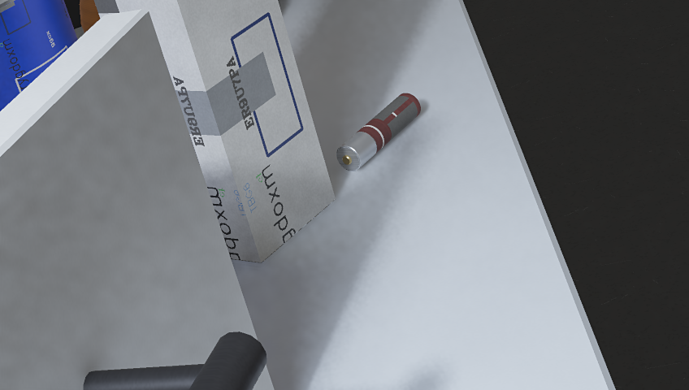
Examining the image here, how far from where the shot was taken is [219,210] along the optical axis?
481 mm

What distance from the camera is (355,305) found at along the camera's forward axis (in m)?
0.44

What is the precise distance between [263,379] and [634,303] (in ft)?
5.30

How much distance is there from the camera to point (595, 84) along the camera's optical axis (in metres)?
2.61

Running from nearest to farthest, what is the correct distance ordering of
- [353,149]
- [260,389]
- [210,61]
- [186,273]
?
[186,273] → [260,389] → [210,61] → [353,149]

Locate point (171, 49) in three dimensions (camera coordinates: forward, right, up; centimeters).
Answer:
(45.5, -5.4, 4.5)

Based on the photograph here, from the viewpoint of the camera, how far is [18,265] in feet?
0.92

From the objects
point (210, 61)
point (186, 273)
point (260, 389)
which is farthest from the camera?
point (210, 61)

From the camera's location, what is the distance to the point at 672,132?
2.36 m

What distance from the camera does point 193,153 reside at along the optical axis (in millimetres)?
354

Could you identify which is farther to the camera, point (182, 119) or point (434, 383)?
point (434, 383)

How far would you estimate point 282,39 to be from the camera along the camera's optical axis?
0.48 meters

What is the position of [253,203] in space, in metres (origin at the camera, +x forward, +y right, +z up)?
(0.477, -0.030, -0.003)

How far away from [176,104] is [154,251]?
38mm

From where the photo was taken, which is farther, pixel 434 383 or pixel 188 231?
pixel 434 383

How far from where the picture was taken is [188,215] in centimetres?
34.9

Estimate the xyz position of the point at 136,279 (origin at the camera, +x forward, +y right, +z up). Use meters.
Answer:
(0.322, -0.046, -0.019)

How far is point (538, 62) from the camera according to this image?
2.77m

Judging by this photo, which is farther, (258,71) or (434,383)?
(258,71)

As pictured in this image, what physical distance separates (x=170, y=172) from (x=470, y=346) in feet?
0.36

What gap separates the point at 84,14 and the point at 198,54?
204 mm

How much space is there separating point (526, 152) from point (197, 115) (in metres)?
2.00

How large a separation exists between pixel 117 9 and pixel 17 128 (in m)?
0.18
